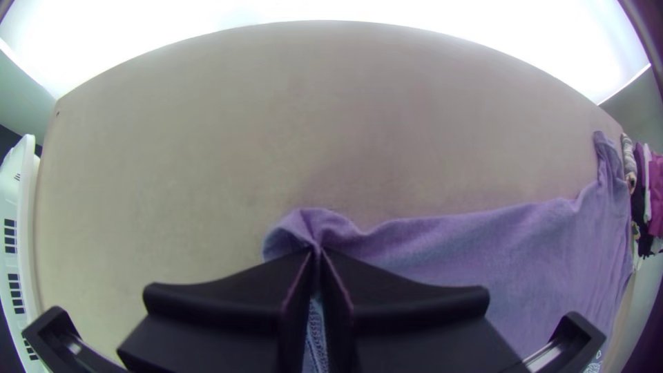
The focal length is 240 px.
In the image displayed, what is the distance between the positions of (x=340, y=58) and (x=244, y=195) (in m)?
0.105

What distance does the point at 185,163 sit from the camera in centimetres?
12.3

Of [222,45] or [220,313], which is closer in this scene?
[220,313]

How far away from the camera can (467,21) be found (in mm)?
156

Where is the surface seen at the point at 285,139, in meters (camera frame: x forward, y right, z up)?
(0.126, -0.016, 0.028)

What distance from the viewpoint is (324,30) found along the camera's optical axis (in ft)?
0.468

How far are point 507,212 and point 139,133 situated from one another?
0.250 m

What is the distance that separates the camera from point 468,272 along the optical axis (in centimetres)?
11.3

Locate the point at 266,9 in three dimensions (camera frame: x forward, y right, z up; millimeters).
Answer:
(148, -39, 146)

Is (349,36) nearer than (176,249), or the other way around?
(176,249)

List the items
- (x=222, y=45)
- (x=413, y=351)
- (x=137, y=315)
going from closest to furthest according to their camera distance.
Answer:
(x=413, y=351)
(x=137, y=315)
(x=222, y=45)

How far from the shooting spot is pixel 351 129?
12.8 centimetres

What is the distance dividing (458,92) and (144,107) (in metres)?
0.224

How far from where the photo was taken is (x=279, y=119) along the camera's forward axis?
12.9cm

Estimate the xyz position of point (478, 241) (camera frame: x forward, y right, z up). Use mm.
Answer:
(115, 97, -30)

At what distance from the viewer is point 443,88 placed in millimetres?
135

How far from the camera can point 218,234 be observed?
0.383 feet

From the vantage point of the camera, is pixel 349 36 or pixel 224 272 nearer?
pixel 224 272

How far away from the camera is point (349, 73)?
13.5 centimetres

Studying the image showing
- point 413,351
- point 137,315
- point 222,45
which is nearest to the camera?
point 413,351

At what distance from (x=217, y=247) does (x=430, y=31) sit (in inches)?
8.68

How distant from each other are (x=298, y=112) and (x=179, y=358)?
0.412 feet

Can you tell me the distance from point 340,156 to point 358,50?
80 millimetres
